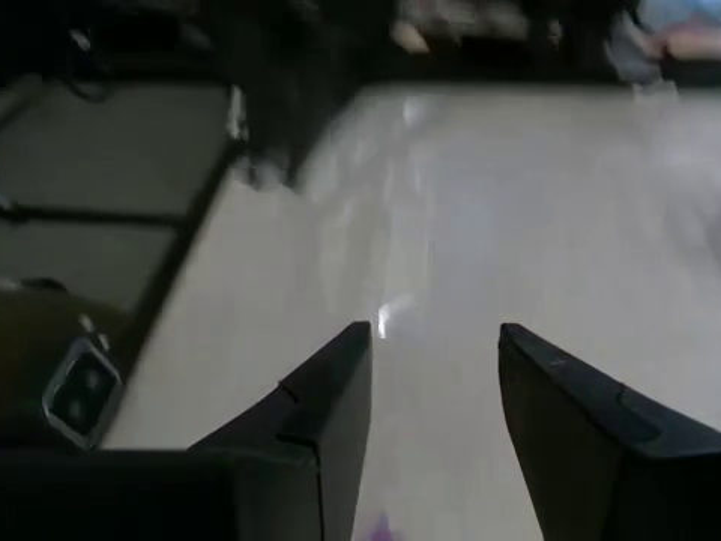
the surface at 223,435 distance from viewpoint ... 6.3cm
closer to viewer the surface at 589,242 vs the surface at 419,187 ... the surface at 589,242
the surface at 397,184 depth estimate ... 42.9cm
